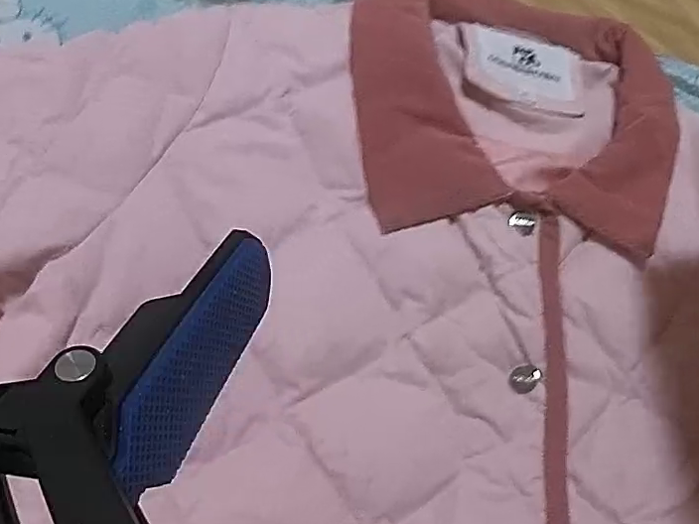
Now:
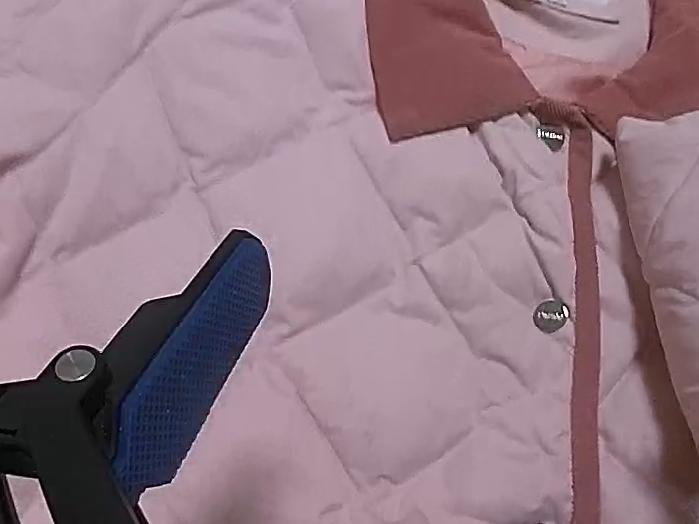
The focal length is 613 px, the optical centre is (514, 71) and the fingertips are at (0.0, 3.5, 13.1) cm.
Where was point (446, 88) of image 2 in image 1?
[428, 185]
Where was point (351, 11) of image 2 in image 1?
[343, 118]
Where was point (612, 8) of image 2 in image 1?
[577, 103]
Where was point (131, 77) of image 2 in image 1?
[153, 180]
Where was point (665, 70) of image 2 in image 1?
[627, 158]
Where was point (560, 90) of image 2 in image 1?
[530, 182]
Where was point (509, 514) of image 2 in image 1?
out of view
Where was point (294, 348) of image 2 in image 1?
[303, 409]
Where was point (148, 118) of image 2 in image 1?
[170, 216]
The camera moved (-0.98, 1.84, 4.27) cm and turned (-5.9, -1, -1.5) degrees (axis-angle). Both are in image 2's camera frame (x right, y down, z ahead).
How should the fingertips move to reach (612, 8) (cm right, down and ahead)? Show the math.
In image 1: (577, 103)
Lens distortion: small
With the camera's turn undone = (577, 103) rotated by (5.9, 1, 1.5) degrees = (588, 42)
Parallax in y = 42 - 8 = 34 px
Pixels from centre = 42 - 71 = -29 px
Depth = (focal length * move down - pixels from centre * move ahead) / parallax = (613 * 1.84 - (-29) * 4.27) / 34 = (1127.92 - (-123.83)) / 34 = 1251.75 / 34 = 36.8 cm
Right of the camera ≈ 6.0 cm
Down from the camera ≈ -3.9 cm
Offset = (right, down, depth) - fingertips = (6.0, -3.9, 36.8) - (0.0, 3.5, 13.1) = (6.0, -7.4, 23.7) cm
Would closing now pinch that exact spot? no
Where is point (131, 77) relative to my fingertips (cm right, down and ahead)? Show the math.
In image 1: (153, 180)
Lens distortion: large, but it has little effect on this depth
With the camera's turn undone = (153, 180) rotated by (5.9, 1, 1.5) degrees = (170, 106)
Parallax in x = 170 - 131 = 39 px
Pixels from centre = 170 - 514 = -344 px
Depth = (focal length * move right - pixels from centre * move ahead) / parallax = (613 * (-0.98) - (-344) * 4.27) / 39 = (-600.74 - (-1468.88)) / 39 = 868.14 / 39 = 22.3 cm
Right of the camera ≈ -16.2 cm
Down from the camera ≈ 0.3 cm
Offset = (right, down, depth) - fingertips = (-16.2, 0.3, 22.3) - (0.0, 3.5, 13.1) = (-16.2, -3.2, 9.2) cm
Would closing now pinch that exact spot? no
